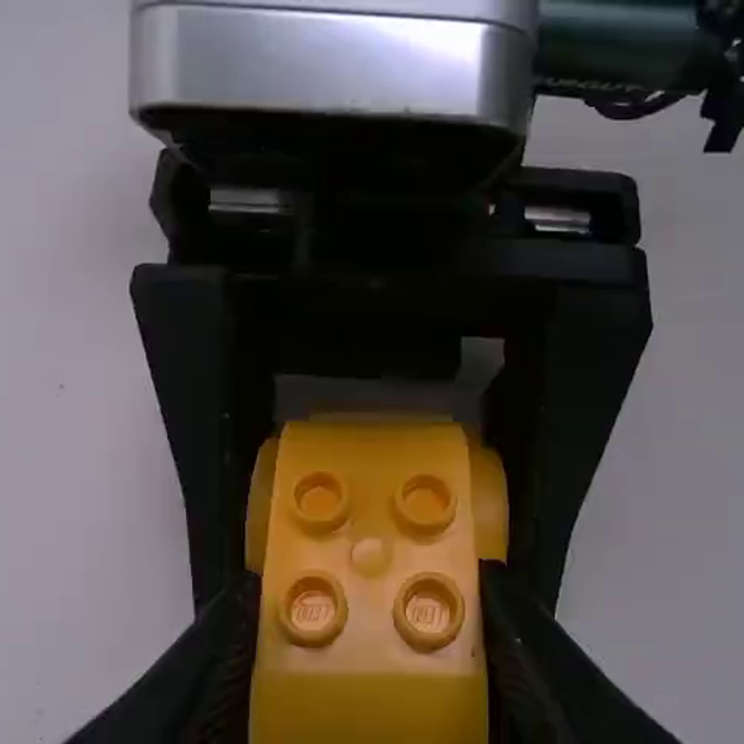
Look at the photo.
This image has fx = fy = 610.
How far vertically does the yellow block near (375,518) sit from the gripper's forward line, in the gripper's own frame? 12 millimeters up
